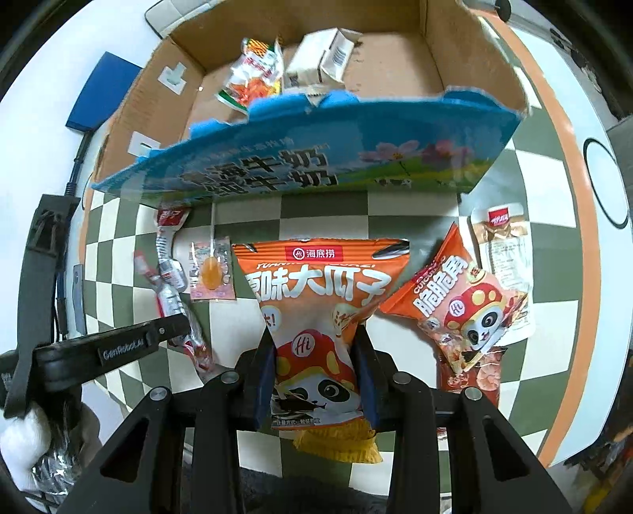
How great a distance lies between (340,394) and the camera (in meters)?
0.096

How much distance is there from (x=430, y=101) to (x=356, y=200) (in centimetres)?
13.5

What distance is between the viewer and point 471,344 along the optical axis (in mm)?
155

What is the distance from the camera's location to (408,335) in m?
0.186

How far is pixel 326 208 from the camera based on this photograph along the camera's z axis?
0.217 meters

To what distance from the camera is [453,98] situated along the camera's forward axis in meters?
0.074

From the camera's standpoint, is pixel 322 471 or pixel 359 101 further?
pixel 322 471

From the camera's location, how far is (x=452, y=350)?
0.554 feet

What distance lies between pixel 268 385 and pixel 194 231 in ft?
0.724

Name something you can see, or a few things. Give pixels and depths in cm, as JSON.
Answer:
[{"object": "orange seed bag", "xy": [317, 312], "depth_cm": 9.4}, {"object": "carton", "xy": [396, 67], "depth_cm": 18.4}]

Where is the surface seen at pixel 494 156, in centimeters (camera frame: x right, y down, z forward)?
(10.8, -6.7, 10.5)

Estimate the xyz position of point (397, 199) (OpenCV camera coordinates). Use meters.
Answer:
(0.072, -0.060, 0.200)

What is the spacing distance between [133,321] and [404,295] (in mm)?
353

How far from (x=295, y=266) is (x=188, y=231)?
0.209m

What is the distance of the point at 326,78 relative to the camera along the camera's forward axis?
0.185m

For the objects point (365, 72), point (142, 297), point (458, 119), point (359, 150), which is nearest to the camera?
point (458, 119)

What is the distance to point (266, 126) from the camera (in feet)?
0.350

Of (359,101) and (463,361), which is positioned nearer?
(359,101)
